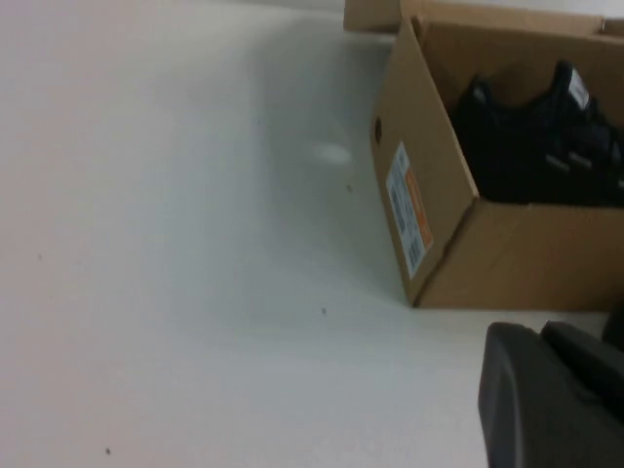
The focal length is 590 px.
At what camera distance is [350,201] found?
51.0cm

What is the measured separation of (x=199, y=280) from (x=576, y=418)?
1.240 feet

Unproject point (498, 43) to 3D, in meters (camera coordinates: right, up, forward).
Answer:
(0.154, 0.165, 0.484)

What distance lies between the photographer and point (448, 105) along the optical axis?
524mm

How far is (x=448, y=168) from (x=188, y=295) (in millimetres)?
201

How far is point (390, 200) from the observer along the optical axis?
493mm

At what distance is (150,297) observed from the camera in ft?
1.380

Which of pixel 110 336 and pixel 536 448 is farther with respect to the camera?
pixel 110 336

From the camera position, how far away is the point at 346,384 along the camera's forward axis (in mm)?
398

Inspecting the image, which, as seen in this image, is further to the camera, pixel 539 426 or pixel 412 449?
pixel 412 449

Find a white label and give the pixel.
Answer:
[409,210]

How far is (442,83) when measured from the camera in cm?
50.6

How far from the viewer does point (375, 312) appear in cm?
43.8

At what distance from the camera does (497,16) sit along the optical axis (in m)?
0.577

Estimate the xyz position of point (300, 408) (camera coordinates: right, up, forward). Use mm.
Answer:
(-5, -104, 383)

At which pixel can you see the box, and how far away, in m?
(508, 253), 0.382 m

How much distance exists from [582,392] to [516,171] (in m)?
0.403

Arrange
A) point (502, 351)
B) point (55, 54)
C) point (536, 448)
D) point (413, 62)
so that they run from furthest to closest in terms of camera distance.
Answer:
point (55, 54) → point (413, 62) → point (502, 351) → point (536, 448)

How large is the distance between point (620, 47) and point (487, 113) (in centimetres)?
15.0
